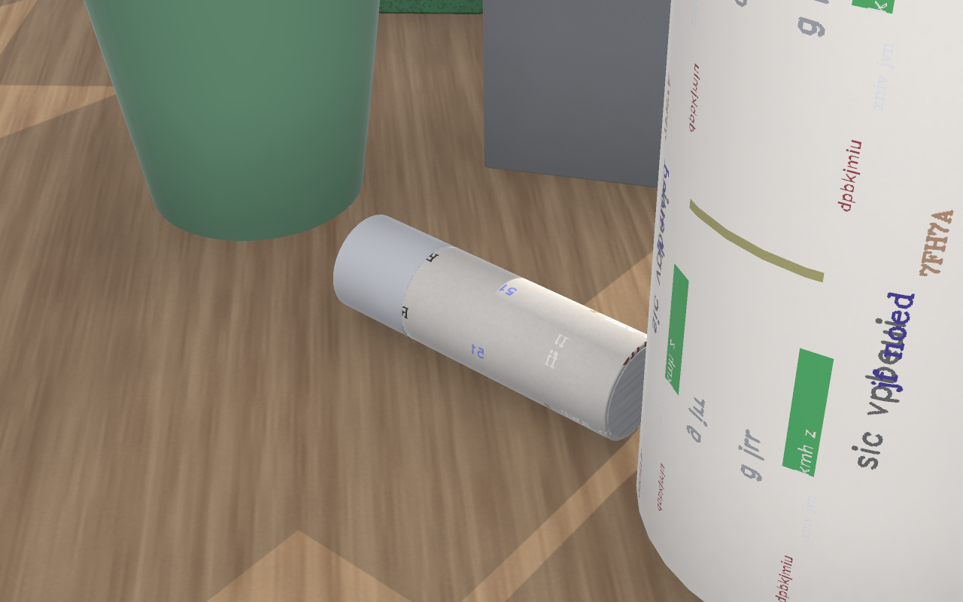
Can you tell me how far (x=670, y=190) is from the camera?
0.694 ft

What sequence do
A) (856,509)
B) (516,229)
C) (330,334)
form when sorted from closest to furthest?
(856,509) → (330,334) → (516,229)

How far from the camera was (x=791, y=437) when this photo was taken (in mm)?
207

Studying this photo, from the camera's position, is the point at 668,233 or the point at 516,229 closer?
the point at 668,233

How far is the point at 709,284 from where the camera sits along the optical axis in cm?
20.6

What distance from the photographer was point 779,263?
193 mm

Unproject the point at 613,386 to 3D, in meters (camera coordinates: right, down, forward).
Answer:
(0.024, 0.016, 0.266)

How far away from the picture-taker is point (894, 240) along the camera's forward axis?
7.18 inches

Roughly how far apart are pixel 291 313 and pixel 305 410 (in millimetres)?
33

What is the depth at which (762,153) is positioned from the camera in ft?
0.614

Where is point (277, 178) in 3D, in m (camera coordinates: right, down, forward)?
(-0.046, -0.027, 0.325)

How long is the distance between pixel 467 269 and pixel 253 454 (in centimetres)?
5.5

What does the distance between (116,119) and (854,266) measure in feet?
0.813

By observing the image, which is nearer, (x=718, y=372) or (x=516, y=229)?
(x=718, y=372)

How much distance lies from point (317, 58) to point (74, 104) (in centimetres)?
11.0

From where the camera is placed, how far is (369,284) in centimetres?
29.7

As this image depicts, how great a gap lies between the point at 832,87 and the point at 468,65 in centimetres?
23.9

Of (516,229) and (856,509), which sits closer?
(856,509)

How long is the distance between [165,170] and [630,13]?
111 mm

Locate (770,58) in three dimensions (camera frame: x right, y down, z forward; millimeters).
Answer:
(36, -30, 180)

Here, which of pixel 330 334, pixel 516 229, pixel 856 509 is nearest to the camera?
pixel 856 509

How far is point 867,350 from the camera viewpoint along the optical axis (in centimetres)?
19.3

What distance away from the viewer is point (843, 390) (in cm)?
19.8
